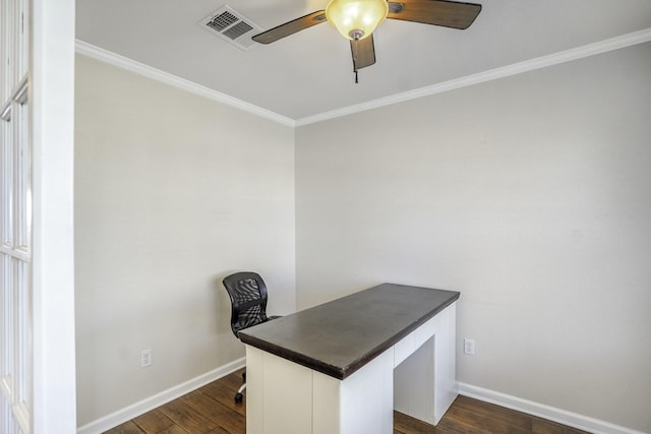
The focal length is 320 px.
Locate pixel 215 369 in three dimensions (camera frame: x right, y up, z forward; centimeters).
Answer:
(-97, -134, 284)

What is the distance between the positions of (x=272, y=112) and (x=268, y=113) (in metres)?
0.05

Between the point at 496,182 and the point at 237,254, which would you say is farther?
the point at 237,254

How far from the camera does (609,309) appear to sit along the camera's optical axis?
210cm

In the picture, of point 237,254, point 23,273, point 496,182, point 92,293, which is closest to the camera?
point 23,273

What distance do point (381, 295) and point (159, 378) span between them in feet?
5.95

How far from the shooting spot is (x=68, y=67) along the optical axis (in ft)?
2.01

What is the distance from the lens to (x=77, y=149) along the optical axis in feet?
6.82

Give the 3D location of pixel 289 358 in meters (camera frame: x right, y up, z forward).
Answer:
(-0.16, -0.61, 1.40)

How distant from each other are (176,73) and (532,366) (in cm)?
345

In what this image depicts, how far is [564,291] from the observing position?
88.4 inches

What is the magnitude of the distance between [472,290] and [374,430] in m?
1.49

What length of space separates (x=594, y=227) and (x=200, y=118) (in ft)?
10.0

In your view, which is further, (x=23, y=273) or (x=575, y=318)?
(x=575, y=318)

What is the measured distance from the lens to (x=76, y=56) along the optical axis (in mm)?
2090

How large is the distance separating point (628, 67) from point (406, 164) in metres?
1.56

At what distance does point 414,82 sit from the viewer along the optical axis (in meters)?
2.71

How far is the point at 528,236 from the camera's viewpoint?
2.37 meters

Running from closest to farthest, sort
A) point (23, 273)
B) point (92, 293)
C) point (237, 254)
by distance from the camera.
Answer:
point (23, 273), point (92, 293), point (237, 254)

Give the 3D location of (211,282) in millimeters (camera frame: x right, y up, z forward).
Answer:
(-1001, -569, 2830)

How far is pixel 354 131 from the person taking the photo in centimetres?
327

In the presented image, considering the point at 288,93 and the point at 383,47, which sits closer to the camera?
the point at 383,47

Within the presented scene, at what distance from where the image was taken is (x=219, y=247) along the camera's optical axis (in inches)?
114
